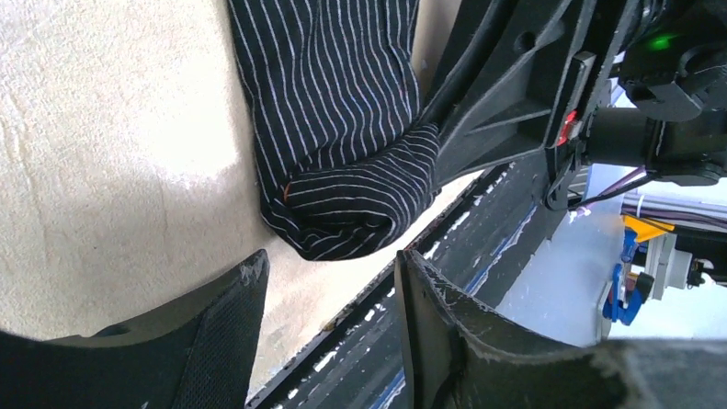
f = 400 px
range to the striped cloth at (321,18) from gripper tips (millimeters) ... 96
